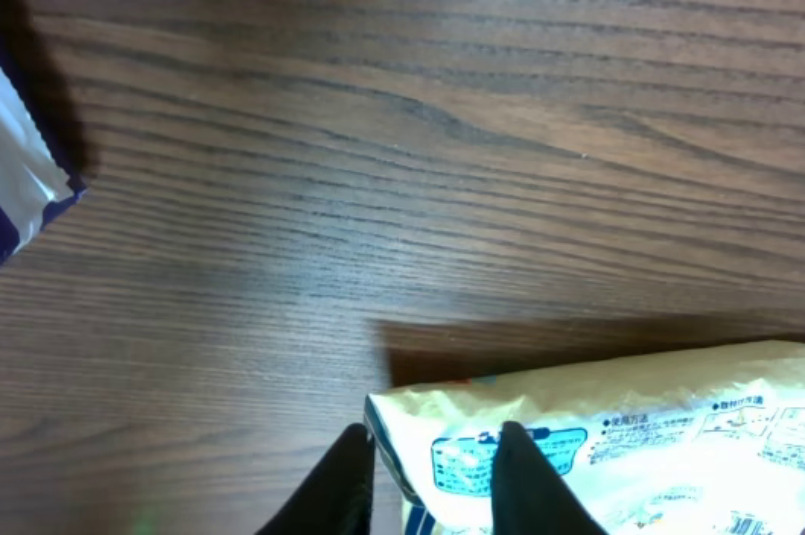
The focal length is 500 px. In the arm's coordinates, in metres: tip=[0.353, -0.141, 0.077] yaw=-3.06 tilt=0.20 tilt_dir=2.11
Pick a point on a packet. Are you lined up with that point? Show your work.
Packet: pixel (5, 187)
Going straight down, the gripper lands at: (400, 226)
Error right in the image ≈ -0.088 m
Error up in the image ≈ 0.034 m
Image right, in the arm's axes = (cos(yaw), sin(yaw)) = (cos(-3.06), sin(-3.06)) = (-0.997, -0.082)
Image up, in the arm's axes = (-sin(yaw), cos(yaw)) = (0.082, -0.997)
Move = error right × image right + error up × image up = -0.088 × (-0.997, -0.082) + 0.034 × (0.082, -0.997) = (0.091, -0.027) m
Target = tip + move = (0.353, -0.141) + (0.091, -0.027) = (0.444, -0.168) m
Length of the move = √(0.091² + (-0.027)²) = 0.095 m
Lined up (within 0.02 m)? 0.095 ≥ 0.02, so no
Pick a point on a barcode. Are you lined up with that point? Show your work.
Barcode: pixel (746, 526)
Going straight down, the gripper lands at: (400, 226)
Error right in the image ≈ 0.164 m
Error up in the image ≈ -0.155 m
Image right, in the arm's axes = (cos(yaw), sin(yaw)) = (cos(-3.06), sin(-3.06)) = (-0.997, -0.082)
Image up, in the arm's axes = (-sin(yaw), cos(yaw)) = (0.082, -0.997)
Move = error right × image right + error up × image up = 0.164 × (-0.997, -0.082) + (-0.155) × (0.082, -0.997) = (-0.176, 0.141) m
Target = tip + move = (0.353, -0.141) + (-0.176, 0.141) = (0.177, 0.000) m
Length of the move = √((-0.176)² + 0.141²) = 0.226 m
Lined up (within 0.02 m)? 0.226 ≥ 0.02, so no
